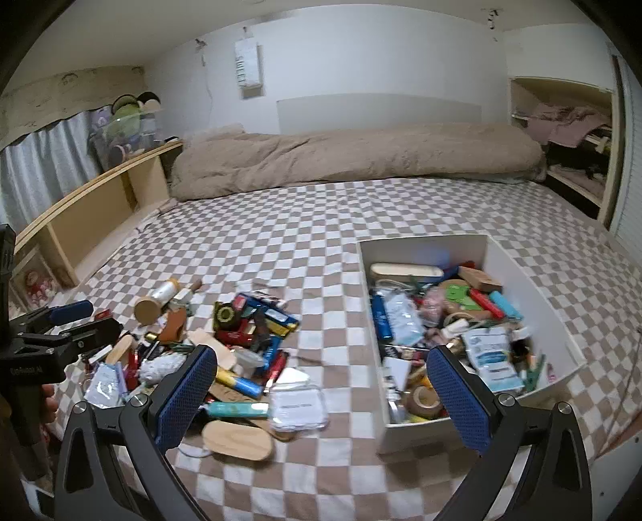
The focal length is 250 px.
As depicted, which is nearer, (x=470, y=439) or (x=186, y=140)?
(x=470, y=439)

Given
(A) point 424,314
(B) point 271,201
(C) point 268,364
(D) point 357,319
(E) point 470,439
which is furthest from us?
(B) point 271,201

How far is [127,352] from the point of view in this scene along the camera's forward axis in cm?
35.6

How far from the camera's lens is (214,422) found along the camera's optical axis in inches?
9.89

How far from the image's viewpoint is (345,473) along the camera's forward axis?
21.5 cm

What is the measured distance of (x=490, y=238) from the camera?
38.0cm

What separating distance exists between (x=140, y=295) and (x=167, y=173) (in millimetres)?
870

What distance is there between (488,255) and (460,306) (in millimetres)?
147

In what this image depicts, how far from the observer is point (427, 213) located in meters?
0.712

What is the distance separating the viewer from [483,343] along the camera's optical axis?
252 mm

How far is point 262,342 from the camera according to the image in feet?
1.268

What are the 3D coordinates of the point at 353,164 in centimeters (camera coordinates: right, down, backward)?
(12.7, -47.1, -97.0)

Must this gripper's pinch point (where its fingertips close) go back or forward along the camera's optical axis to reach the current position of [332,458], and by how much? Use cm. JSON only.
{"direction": "forward", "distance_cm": 10.4}

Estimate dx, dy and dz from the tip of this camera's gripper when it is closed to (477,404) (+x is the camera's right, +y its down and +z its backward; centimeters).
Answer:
(5.0, 0.6, 6.6)

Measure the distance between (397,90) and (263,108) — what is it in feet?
2.377

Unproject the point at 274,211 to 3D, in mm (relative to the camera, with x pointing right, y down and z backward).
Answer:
(-170, -226, -838)

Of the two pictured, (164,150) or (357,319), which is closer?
(357,319)

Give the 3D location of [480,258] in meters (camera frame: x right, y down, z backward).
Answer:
(0.308, -0.034, -0.417)

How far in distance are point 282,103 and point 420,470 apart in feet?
4.808

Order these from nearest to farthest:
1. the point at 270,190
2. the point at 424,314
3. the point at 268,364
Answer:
the point at 424,314 → the point at 268,364 → the point at 270,190

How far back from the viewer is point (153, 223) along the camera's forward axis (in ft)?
2.888

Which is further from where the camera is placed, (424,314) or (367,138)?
(367,138)

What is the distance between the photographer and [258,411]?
278 mm

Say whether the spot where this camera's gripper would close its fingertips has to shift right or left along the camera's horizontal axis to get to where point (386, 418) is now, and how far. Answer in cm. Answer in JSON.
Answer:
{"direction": "right", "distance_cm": 5.1}

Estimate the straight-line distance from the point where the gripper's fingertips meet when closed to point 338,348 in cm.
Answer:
25.9

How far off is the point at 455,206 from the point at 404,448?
0.765 meters

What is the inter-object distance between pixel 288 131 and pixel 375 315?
1.196 meters
